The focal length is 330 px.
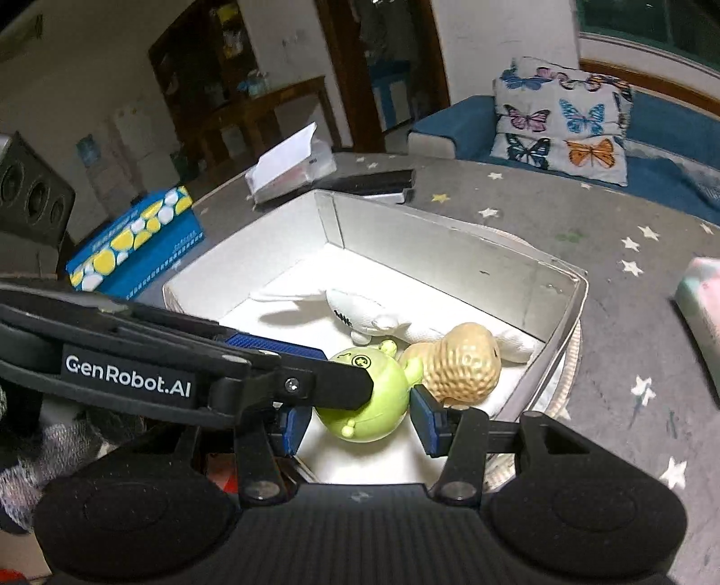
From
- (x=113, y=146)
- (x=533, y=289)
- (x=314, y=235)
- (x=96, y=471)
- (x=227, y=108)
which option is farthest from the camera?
(x=113, y=146)

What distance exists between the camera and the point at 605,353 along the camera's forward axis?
0.204 m

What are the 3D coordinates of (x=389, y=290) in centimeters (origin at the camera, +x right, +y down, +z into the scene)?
(2.7, -2.0, 30.6)

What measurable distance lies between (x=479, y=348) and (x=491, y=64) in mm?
1966

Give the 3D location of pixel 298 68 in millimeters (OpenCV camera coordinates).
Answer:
(-488, -1935, 2120)

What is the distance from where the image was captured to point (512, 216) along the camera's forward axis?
35.6 cm

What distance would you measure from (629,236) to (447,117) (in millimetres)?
1151

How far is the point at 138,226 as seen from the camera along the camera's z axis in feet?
1.310

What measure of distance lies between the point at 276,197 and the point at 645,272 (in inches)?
21.73

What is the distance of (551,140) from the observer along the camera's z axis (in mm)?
1096

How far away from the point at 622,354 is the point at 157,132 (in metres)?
4.779

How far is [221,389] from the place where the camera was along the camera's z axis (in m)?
0.082

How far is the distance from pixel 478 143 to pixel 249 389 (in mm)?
1457

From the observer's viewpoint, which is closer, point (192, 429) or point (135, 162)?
point (192, 429)

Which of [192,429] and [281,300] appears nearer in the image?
[192,429]

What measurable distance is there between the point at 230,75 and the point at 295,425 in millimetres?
3789

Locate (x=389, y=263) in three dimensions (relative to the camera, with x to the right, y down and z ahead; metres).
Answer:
(0.029, -0.047, 0.324)

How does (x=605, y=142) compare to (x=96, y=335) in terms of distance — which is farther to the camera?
(x=605, y=142)

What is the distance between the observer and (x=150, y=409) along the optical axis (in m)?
0.071

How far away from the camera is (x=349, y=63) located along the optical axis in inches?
77.81

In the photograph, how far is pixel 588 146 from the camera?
1.003 m

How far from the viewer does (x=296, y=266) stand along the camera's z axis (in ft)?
1.212

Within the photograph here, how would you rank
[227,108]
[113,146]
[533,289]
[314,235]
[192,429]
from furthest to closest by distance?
[113,146], [227,108], [314,235], [533,289], [192,429]
